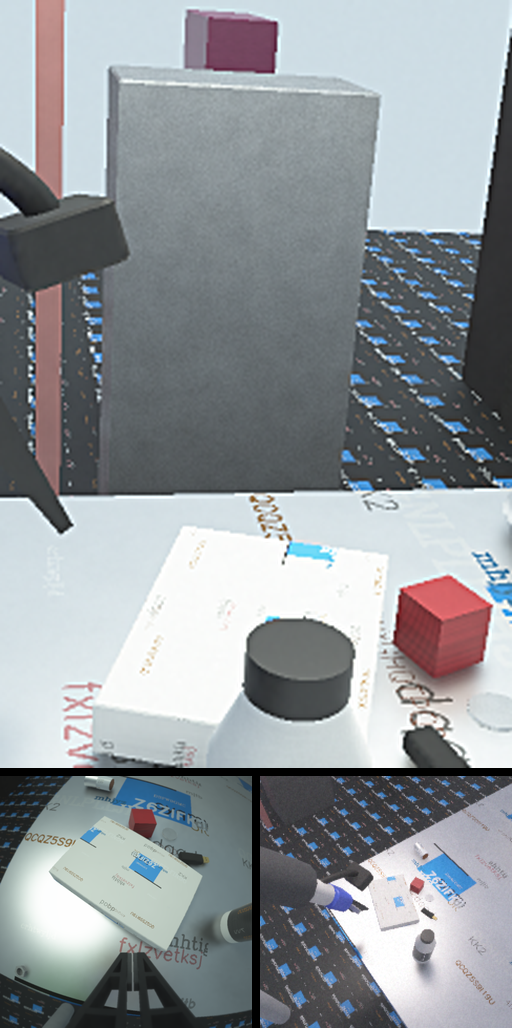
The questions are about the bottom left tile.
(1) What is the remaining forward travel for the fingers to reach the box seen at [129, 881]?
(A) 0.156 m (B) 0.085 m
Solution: B
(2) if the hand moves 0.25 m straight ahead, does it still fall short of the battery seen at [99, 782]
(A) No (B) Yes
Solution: A
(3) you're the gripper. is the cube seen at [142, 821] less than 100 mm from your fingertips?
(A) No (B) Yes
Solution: A
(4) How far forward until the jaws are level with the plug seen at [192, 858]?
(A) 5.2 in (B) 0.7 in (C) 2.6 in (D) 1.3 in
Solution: A
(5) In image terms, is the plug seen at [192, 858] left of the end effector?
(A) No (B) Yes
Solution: A
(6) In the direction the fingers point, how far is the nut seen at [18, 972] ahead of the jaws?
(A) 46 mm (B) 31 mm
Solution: B
